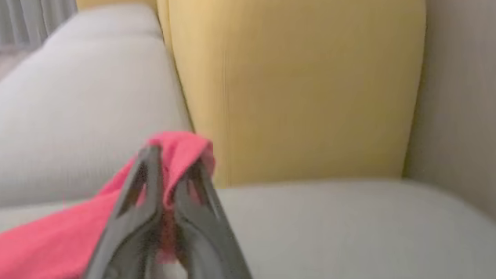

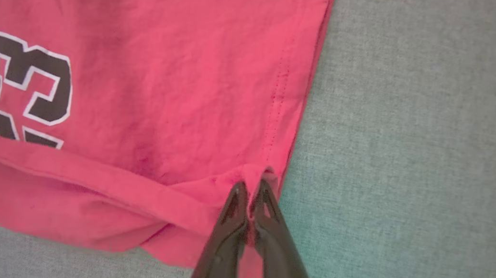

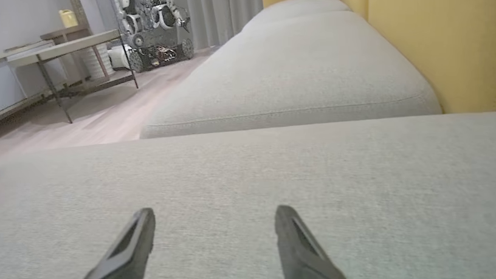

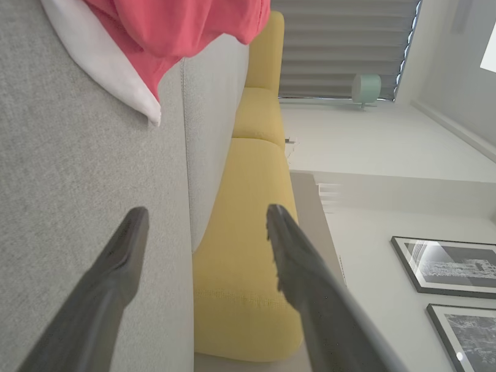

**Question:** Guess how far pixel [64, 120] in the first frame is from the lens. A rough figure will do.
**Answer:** Approximately 69 centimeters.

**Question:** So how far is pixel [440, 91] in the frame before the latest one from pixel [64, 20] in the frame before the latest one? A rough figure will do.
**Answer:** approx 320 centimeters

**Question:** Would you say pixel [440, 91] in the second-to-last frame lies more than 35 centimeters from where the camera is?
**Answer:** yes

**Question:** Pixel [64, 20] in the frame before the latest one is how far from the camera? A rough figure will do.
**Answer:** Looks like 282 centimeters.

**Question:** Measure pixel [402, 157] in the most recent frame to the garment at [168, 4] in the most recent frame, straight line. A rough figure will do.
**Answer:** They're about 253 centimeters apart.

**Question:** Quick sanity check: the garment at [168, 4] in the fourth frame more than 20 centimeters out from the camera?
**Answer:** no

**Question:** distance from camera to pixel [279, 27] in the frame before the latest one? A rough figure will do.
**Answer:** 121 centimeters from the camera.

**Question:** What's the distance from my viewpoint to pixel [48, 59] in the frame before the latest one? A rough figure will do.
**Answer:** About 188 centimeters.

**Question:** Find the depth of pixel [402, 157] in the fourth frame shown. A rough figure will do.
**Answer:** That's 239 centimeters.

